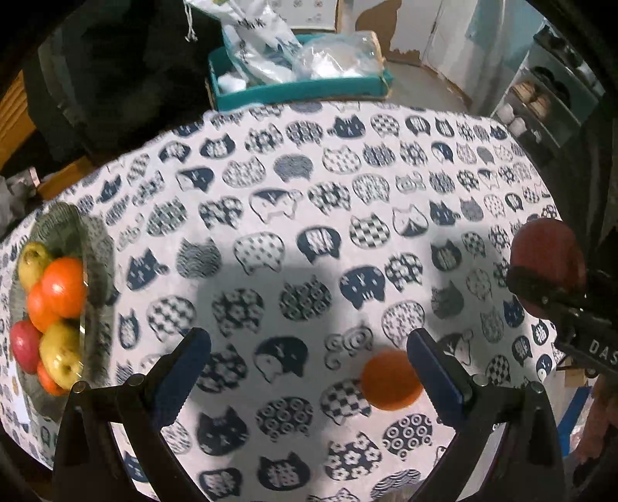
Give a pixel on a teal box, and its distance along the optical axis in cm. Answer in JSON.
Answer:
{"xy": [293, 90], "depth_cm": 32.8}

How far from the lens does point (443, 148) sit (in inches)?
10.17

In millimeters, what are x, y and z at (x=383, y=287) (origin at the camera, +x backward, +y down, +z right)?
(-195, 23, 65)

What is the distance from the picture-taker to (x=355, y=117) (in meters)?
0.245

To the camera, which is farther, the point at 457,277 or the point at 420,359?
the point at 457,277

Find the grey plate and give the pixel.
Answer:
(65, 224)

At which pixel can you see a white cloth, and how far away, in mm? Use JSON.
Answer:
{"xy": [348, 192], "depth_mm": 226}

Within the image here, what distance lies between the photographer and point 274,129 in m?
0.230

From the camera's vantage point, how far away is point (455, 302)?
0.624 feet

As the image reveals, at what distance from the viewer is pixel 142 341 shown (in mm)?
144

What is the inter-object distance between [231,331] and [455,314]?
0.194m

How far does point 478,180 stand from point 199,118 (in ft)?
2.348

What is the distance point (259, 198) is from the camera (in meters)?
0.207

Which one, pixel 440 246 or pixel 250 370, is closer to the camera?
pixel 250 370

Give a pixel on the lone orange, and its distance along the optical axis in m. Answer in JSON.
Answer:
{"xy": [389, 381], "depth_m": 0.130}

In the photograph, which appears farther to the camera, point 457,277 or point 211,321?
point 457,277

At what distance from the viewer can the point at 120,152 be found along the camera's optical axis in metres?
0.488

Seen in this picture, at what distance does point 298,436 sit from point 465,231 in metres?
0.260

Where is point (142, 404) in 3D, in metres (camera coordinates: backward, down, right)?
(-0.051, 0.046, -0.052)

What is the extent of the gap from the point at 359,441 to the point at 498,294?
20.3 cm

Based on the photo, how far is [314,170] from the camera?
23.0cm
